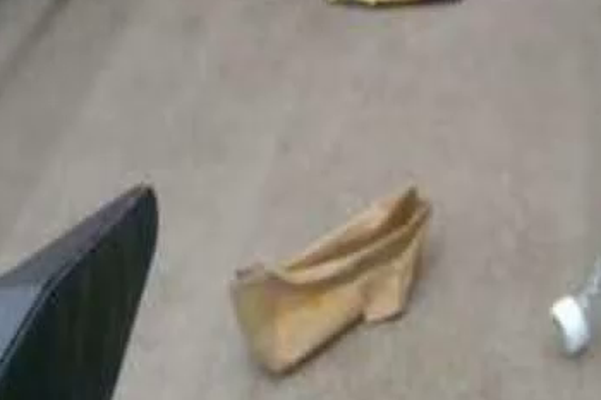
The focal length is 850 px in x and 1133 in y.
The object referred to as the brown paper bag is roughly 17 centimeters long.
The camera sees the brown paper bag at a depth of 74 centimeters.
